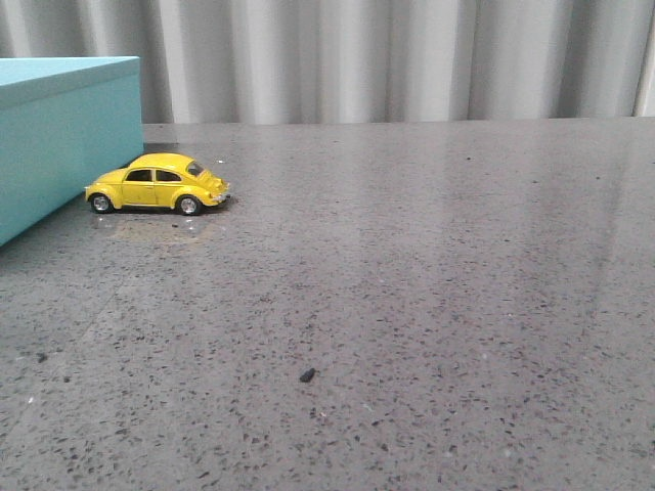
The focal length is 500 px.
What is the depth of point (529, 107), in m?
0.71
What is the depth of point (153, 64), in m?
0.79
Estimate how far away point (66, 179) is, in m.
0.40
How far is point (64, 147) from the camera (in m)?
0.40
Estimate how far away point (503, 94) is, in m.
0.75
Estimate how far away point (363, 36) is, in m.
0.68
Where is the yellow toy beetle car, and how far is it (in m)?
(178, 181), 0.379 m
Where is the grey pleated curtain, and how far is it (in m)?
(201, 60), 0.714 m
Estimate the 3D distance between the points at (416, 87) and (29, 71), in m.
0.49
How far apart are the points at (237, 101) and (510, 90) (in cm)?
41.3
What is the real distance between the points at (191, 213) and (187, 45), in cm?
41.0
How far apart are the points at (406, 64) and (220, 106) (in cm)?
28.6
